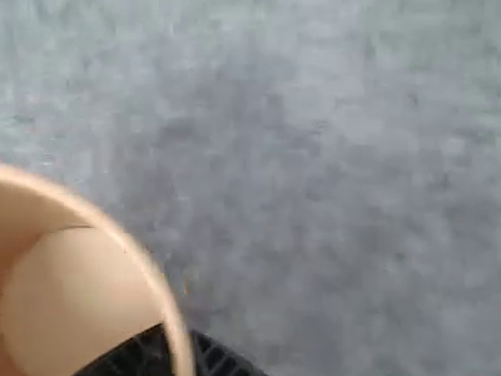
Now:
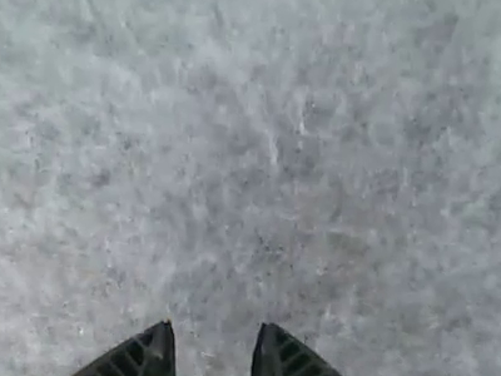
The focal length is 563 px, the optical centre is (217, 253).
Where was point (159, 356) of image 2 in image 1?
on the gripper
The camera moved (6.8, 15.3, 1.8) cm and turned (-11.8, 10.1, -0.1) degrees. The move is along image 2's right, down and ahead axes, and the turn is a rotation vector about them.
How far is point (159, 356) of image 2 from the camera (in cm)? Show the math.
In image 1: it moves with the camera, so can't triangulate
Estimated depth ~ 12.1 cm
